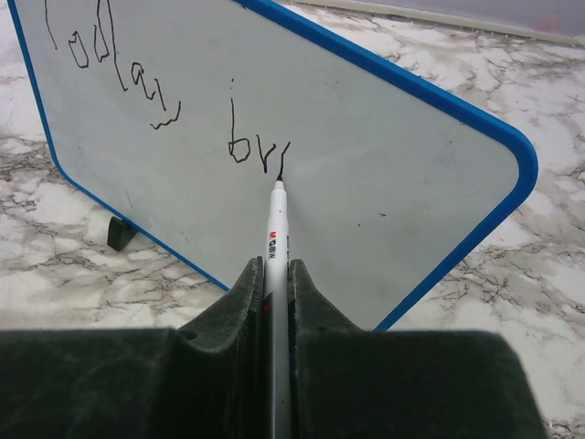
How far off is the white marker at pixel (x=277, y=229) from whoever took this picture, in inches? Somewhere near 6.1 in.
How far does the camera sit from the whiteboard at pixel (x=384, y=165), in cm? It's about 15.6 cm away.
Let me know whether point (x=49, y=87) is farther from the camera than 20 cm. yes
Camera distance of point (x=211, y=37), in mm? The camera is 161 mm from point (x=211, y=37).
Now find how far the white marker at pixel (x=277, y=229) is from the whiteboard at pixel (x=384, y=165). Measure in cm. Around 5.4 cm.
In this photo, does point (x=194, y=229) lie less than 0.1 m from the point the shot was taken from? no
